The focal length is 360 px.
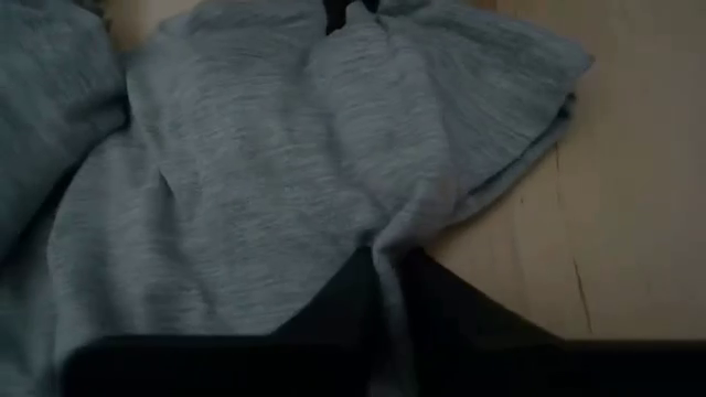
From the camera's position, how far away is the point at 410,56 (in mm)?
132

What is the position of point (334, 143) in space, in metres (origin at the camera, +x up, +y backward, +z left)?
(0.020, -0.128, 0.008)

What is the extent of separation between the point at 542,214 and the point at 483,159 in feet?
0.078

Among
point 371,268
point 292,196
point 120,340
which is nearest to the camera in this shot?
point 120,340

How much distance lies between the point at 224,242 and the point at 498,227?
9.2cm

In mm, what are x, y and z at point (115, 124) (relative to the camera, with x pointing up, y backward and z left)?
(36, -167, 113)

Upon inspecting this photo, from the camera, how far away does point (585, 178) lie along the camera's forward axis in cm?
10.5

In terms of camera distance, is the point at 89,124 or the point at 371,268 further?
the point at 89,124

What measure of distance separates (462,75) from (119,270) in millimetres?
147

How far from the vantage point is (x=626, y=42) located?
0.380 feet

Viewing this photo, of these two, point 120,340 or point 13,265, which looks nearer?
point 120,340

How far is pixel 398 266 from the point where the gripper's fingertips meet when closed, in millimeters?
3

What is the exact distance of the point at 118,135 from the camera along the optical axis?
0.168m

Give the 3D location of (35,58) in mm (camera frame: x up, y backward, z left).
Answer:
(60, -150, 135)

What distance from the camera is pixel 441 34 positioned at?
0.449ft

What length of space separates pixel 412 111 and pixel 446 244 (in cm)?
4.6

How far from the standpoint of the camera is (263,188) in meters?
0.129

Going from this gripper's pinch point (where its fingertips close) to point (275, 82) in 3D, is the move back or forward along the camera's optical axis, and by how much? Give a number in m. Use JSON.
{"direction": "forward", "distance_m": 0.035}

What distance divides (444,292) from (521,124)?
0.222ft

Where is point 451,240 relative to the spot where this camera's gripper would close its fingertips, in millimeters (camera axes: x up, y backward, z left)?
(6, -2, -19)

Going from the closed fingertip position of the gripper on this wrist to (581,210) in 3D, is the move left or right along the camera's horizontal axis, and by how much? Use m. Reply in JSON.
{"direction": "right", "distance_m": 0.054}

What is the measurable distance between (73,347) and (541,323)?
0.503 ft

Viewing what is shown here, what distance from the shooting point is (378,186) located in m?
0.115

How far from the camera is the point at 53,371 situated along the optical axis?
13.4 cm

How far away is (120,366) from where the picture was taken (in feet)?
0.115

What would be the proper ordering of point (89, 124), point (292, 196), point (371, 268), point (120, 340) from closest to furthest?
point (120, 340) < point (371, 268) < point (292, 196) < point (89, 124)

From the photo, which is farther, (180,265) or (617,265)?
(180,265)
